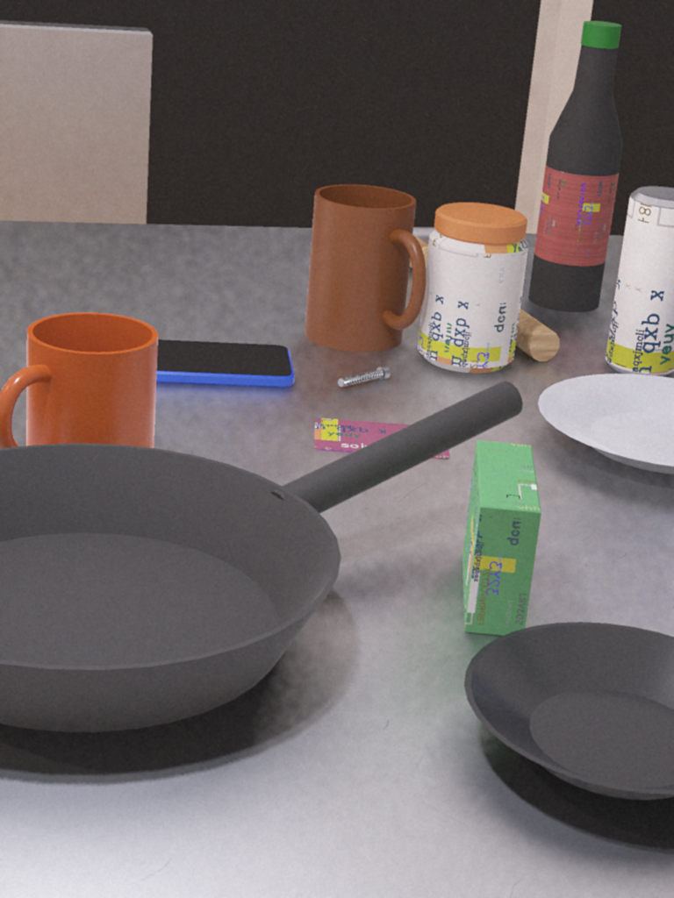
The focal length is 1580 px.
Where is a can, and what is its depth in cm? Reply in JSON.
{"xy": [645, 288], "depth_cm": 114.8}
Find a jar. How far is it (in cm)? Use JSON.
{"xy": [473, 287], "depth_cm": 112.4}
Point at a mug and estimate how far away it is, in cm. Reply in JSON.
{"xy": [85, 381], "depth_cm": 88.1}
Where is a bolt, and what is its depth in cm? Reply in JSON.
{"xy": [366, 376], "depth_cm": 111.1}
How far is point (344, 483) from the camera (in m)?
0.84
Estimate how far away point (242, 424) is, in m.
1.03
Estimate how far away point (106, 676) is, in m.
0.65
